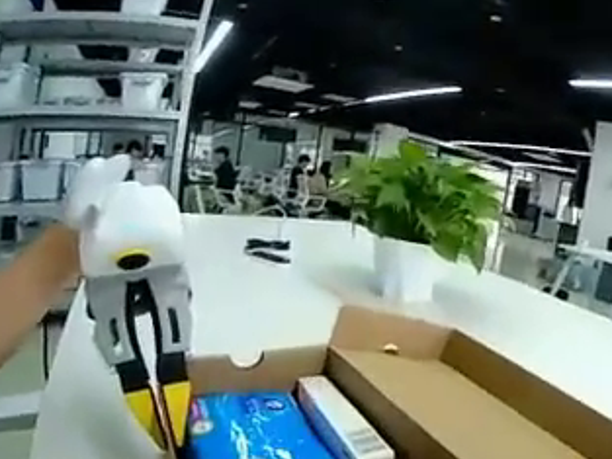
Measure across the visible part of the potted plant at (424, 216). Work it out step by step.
Physical span ≈ 25.9 cm
Edge pixels: (376, 235), (495, 189)
Span in the image = √((495 - 376)² + (235 - 189)²) = 128 px
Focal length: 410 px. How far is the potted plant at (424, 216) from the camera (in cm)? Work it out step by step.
Depth = focal length · physical span / span in the image = 410 · 25.9 / 128 = 83.0 cm
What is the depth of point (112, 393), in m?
0.367
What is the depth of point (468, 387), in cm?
39.0
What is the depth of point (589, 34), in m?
2.594
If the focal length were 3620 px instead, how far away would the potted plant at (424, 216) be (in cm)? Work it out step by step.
Depth = focal length · physical span / span in the image = 3620 · 25.9 / 128 = 732.5 cm
